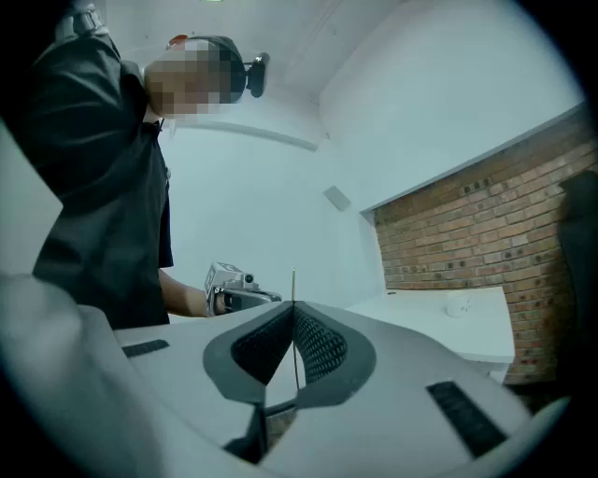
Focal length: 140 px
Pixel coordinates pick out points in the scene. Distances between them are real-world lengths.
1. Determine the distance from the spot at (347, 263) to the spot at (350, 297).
0.256 m
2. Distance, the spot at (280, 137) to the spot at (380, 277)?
1.432 m
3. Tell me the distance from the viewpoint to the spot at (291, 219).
0.932 m
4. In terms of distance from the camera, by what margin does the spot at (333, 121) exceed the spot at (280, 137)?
0.187 m
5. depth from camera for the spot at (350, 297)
0.972 m
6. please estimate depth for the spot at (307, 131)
1.216 m
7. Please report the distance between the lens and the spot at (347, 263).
1.025 m
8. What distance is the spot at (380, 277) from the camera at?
1.016 m
